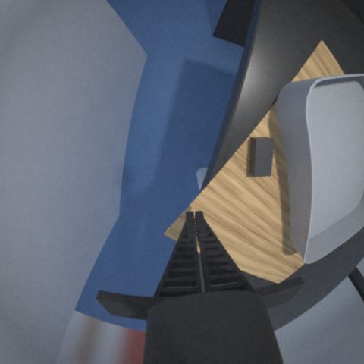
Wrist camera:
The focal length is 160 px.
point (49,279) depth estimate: 32.4 centimeters
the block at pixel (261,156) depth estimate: 13.4 centimeters
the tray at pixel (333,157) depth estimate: 14.0 centimeters
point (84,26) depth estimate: 21.4 centimeters
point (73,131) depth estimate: 37.9 centimeters
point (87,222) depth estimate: 61.4 centimeters
